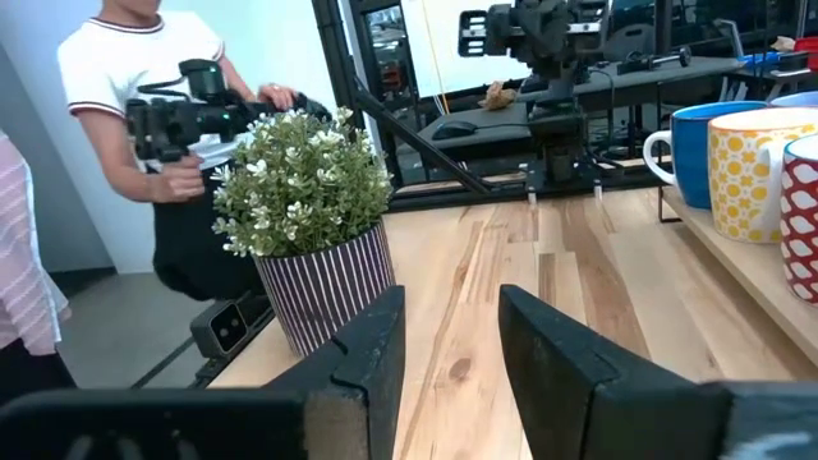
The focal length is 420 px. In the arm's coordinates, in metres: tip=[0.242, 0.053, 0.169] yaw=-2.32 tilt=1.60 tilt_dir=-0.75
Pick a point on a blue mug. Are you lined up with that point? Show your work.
Blue mug: at (697, 147)
Going straight down, the gripper lands: below the image
Offset right in the image: about 0.278 m
Offset up in the image: about 0.342 m
Image right, in the arm's axes = (cos(yaw), sin(yaw)) = (cos(-2.32), sin(-2.32)) = (-0.681, -0.732)
Image up, in the arm's axes = (-sin(yaw), cos(yaw)) = (0.732, -0.681)
Move = offset right * image right + offset up * image up = 0.278 * (-0.681, -0.732) + 0.342 * (0.732, -0.681) = (0.061, -0.436) m
New position = tip + move = (0.242, 0.053) + (0.061, -0.436) = (0.303, -0.383) m
Length of the move = sqrt(0.061^2 + (-0.436)^2) = 0.440 m
Lined up (within 0.02 m)? 0.440 >= 0.02, so no
